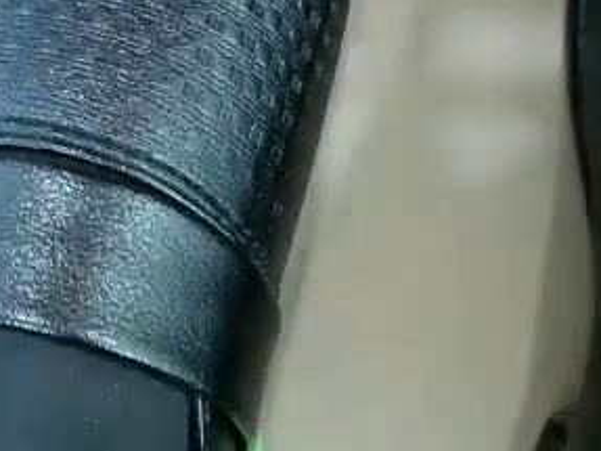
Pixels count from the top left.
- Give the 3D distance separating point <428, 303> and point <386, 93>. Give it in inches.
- 2.0 in
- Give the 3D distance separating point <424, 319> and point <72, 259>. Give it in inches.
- 4.5 in
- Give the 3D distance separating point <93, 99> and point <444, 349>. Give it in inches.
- 4.7 in
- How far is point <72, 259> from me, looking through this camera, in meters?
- 0.089 m
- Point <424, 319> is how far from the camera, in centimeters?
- 18.5 cm
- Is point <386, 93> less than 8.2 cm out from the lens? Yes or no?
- no
